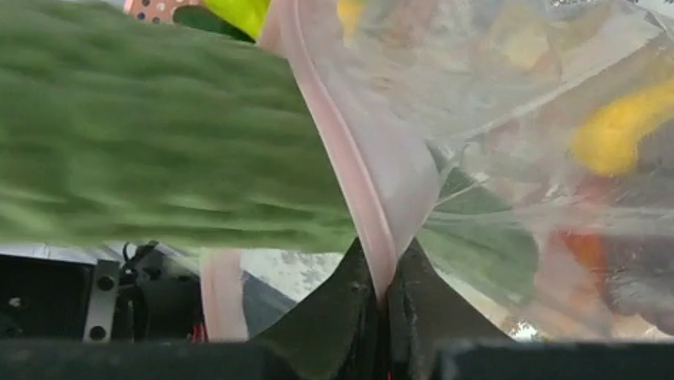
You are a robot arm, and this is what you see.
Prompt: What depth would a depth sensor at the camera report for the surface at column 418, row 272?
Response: 10.7 cm

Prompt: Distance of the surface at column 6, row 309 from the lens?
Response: 23.7 cm

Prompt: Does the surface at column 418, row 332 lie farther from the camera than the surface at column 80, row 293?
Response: Nope

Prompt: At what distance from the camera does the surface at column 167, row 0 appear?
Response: 61.4 cm

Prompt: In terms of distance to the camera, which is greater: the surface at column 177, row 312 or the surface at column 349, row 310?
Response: The surface at column 177, row 312

